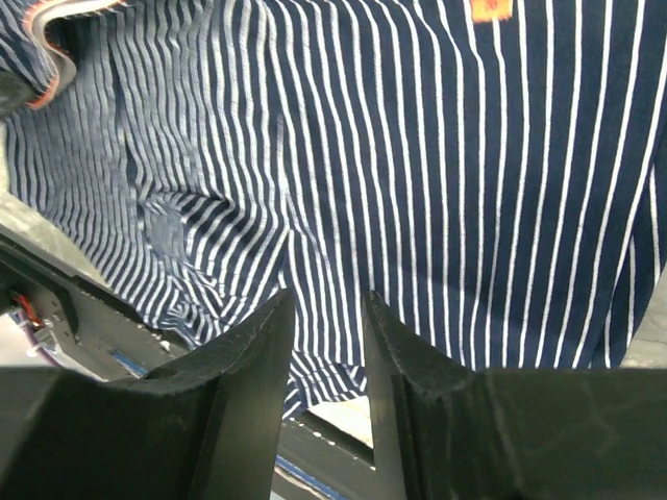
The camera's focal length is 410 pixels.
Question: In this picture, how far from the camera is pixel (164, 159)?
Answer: 0.206 metres

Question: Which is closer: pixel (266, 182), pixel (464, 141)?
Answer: pixel (464, 141)

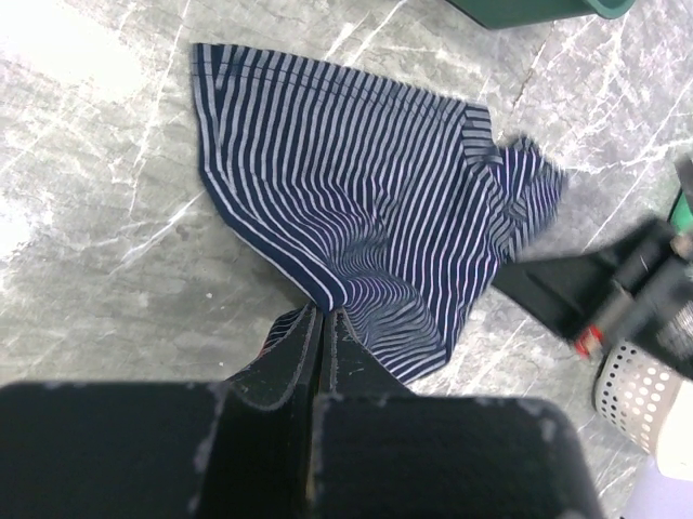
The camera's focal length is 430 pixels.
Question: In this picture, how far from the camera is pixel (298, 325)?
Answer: 0.117 metres

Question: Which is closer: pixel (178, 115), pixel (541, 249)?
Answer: pixel (178, 115)

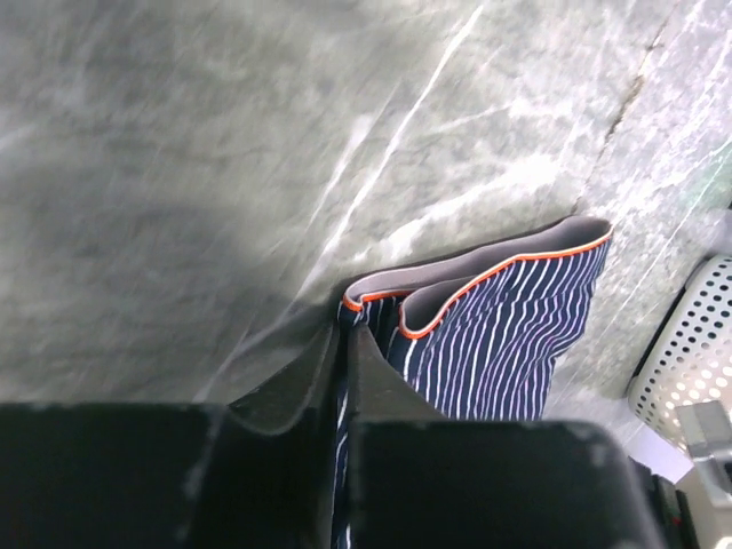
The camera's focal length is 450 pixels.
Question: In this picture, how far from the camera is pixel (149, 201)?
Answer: 0.099 metres

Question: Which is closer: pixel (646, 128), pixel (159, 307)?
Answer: pixel (159, 307)

